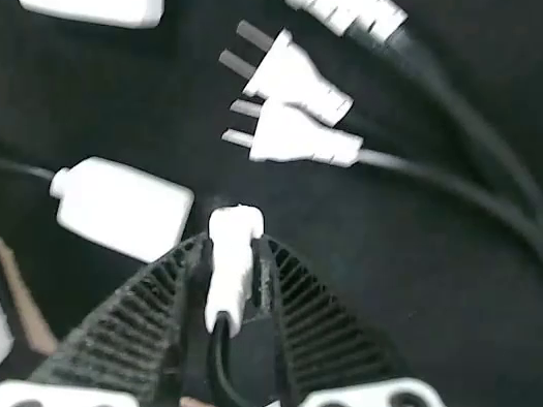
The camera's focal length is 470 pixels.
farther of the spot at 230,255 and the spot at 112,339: the spot at 230,255
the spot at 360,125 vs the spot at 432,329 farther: the spot at 432,329
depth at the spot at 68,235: 21.7 cm
